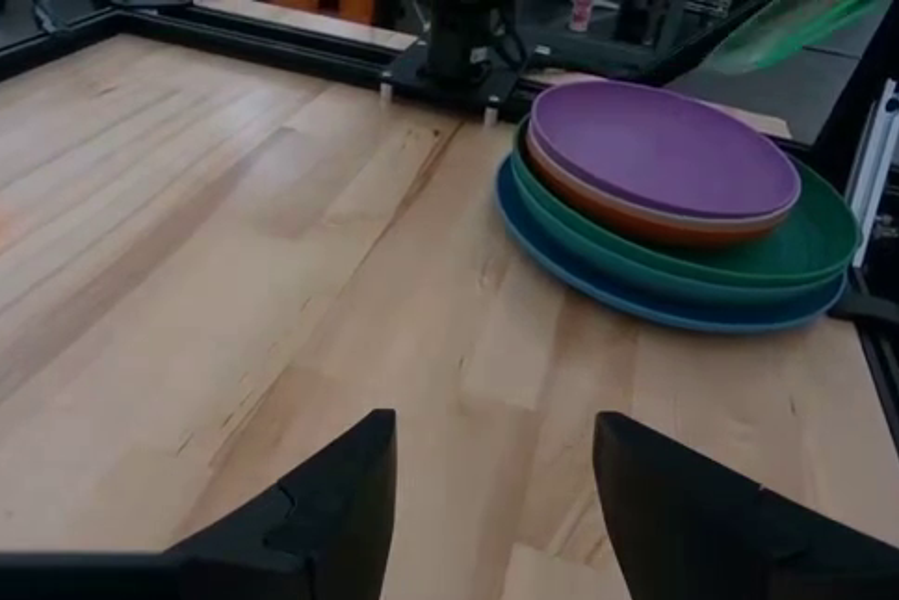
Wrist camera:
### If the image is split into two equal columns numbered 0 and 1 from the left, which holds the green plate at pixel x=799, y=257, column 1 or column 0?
column 1

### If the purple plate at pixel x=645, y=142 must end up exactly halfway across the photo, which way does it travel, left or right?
left

